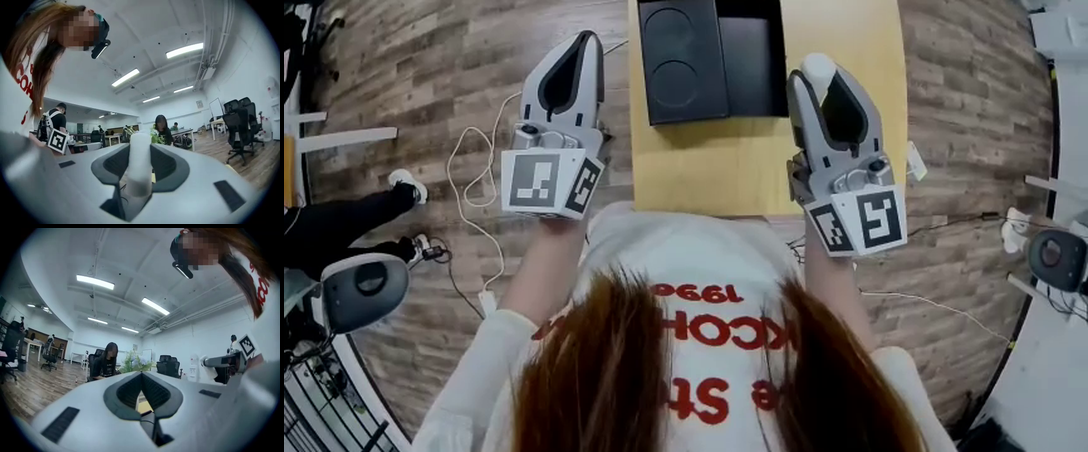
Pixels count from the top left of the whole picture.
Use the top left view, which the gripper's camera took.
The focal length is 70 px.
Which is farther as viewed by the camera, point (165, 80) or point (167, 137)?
point (165, 80)

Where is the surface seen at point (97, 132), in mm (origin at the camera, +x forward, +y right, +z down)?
(2259, -1679, 872)

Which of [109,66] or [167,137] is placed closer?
[167,137]

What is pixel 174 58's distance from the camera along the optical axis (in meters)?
2.147

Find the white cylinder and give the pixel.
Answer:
(139, 164)

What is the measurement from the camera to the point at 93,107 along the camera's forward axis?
105.54 inches

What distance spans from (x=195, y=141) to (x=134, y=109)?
4.467 meters

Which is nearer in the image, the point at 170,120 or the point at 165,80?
the point at 165,80

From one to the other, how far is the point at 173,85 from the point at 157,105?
1.981 meters

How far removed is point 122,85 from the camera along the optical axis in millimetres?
3484

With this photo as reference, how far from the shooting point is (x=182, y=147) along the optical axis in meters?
2.071

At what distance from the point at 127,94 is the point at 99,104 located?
2057 mm

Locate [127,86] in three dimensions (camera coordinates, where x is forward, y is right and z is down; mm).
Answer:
(3577, -707, -1381)

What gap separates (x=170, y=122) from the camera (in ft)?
14.855

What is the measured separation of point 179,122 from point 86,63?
6094mm

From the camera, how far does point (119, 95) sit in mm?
4250

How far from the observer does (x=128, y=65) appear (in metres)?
2.428

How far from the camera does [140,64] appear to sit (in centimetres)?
242.6
